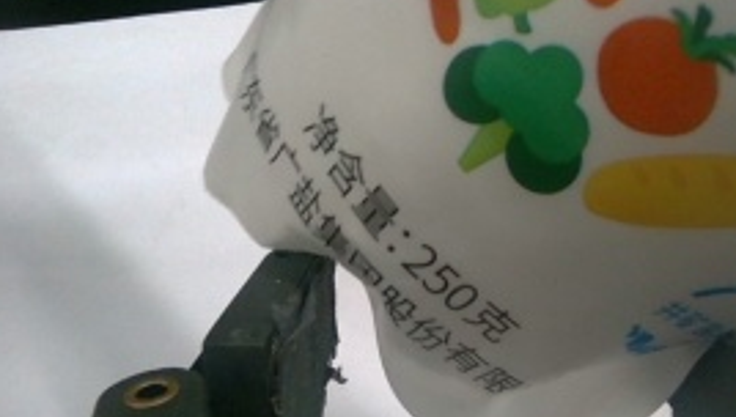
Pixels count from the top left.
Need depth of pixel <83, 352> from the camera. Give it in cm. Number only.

17.2

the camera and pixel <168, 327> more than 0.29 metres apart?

No.

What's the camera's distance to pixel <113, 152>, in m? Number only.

0.255

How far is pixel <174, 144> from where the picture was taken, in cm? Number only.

26.3

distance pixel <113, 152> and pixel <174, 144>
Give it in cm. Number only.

2.3

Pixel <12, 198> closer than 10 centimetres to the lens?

No.

